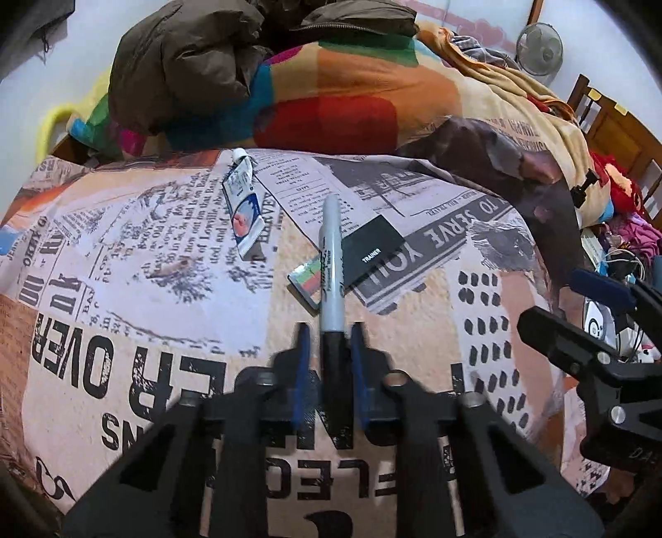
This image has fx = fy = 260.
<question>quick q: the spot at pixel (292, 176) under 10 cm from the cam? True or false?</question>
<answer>false</answer>
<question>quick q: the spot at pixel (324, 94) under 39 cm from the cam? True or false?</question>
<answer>true</answer>
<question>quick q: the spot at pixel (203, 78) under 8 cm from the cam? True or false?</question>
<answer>false</answer>
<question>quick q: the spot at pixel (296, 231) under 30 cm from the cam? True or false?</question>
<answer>true</answer>
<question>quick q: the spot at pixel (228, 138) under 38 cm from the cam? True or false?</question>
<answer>true</answer>
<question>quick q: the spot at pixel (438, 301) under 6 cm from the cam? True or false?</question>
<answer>false</answer>
